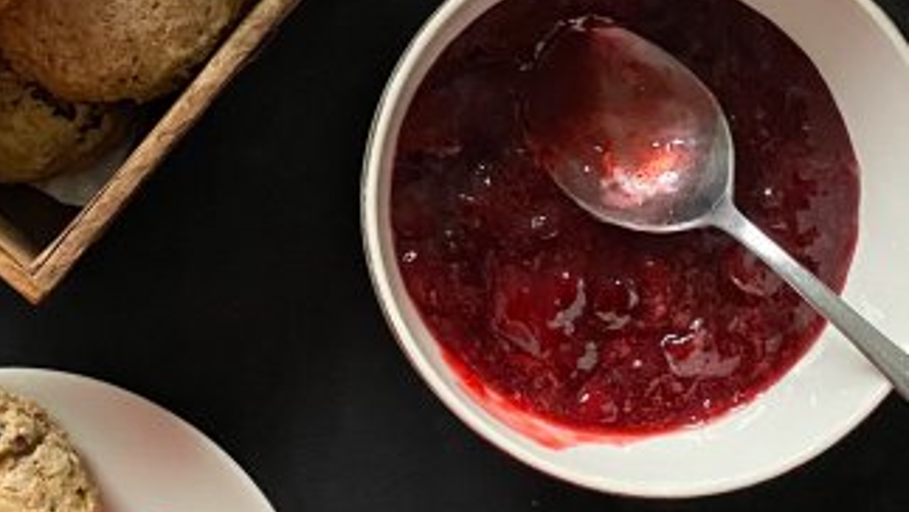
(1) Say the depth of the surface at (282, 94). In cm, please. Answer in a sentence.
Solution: From where the picture was taken, the surface at (282, 94) is about 68.6 cm away.
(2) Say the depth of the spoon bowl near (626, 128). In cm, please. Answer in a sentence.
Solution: From where the picture was taken, the spoon bowl near (626, 128) is about 63.3 cm away.
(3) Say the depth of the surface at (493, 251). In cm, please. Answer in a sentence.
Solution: From where the picture was taken, the surface at (493, 251) is about 63.7 cm away.
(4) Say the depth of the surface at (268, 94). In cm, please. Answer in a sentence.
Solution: From where the picture was taken, the surface at (268, 94) is about 68.7 cm away.
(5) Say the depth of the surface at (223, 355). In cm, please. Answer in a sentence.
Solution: From where the picture was taken, the surface at (223, 355) is about 69.0 cm away.
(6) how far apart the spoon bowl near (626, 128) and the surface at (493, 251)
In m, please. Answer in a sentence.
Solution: Going straight from the spoon bowl near (626, 128) to the surface at (493, 251) covers 0.043 m.
